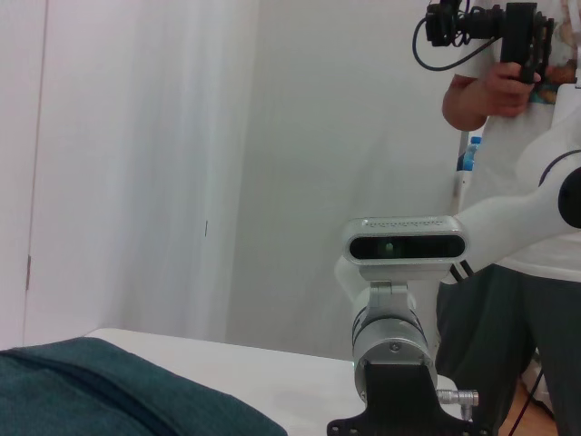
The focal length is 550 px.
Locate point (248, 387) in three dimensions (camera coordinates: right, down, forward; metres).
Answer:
(-0.051, 0.230, 0.765)

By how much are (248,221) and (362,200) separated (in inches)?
15.46

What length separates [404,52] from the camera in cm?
184.1

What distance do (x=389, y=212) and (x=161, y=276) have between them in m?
0.943

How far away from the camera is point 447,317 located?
1367 mm

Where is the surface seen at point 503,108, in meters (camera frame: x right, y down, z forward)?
(0.353, -0.182, 0.903)

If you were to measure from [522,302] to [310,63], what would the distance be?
3.438ft

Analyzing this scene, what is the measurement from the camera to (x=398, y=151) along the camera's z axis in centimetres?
186.2

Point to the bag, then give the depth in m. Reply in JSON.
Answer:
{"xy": [109, 400], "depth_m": 0.243}

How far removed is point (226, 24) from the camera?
1.445m

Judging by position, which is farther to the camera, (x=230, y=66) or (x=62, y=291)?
(x=230, y=66)

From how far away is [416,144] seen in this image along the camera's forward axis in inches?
73.24

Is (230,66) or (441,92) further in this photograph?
(441,92)

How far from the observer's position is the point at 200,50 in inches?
49.55

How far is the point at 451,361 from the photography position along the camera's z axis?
1.342 m

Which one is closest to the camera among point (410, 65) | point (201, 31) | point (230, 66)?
point (201, 31)

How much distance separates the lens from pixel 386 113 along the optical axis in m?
1.856

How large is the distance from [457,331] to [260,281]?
2.424 ft
